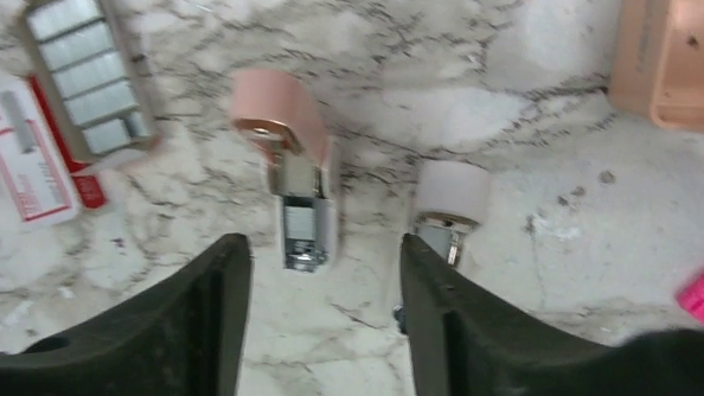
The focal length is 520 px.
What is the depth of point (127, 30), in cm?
22.3
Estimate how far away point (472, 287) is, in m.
0.100
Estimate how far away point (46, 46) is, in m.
0.225
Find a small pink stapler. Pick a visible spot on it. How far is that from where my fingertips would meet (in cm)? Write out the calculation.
Where the fingertips would meet: at (323, 245), depth ≈ 14.9 cm
Small pink stapler: at (274, 108), depth ≈ 15.1 cm
Ahead = object depth - fingertip depth = 15.1 - 14.9 = 0.2 cm
Right of the fingertips ≈ -1.5 cm
Down from the fingertips ≈ -4.0 cm
Total distance = sqrt(ahead^2 + right^2 + down^2) = sqrt(0.2^2 + (-1.5)^2 + (-4.0)^2) = 4.3 cm
